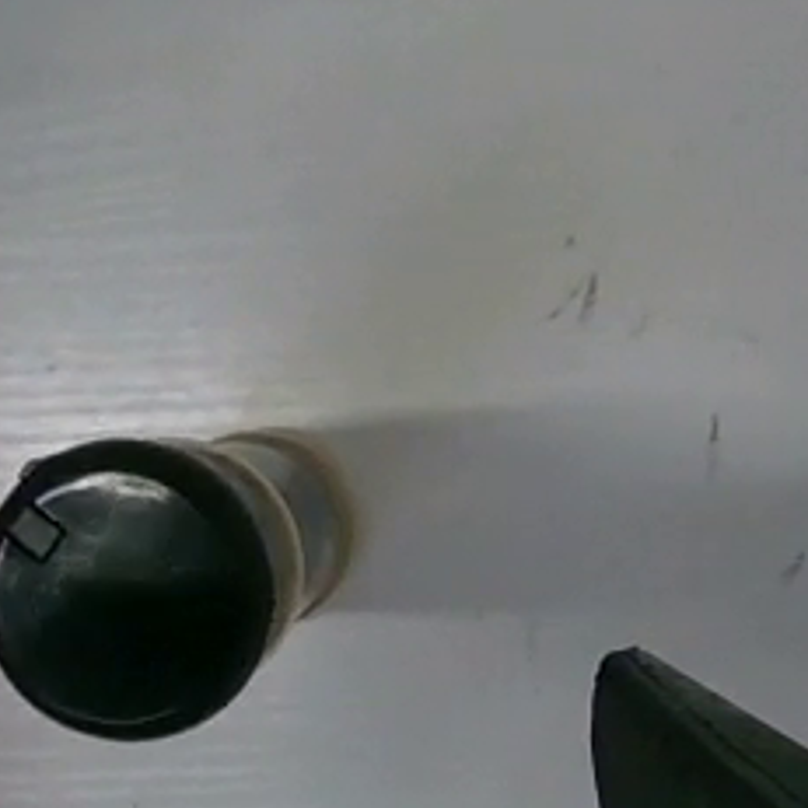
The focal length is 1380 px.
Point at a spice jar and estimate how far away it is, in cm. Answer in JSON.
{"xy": [124, 589], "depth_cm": 18.3}
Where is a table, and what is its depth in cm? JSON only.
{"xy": [683, 92], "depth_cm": 26.1}
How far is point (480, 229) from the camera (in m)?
0.271
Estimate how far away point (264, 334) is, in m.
0.281
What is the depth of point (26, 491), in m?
0.187
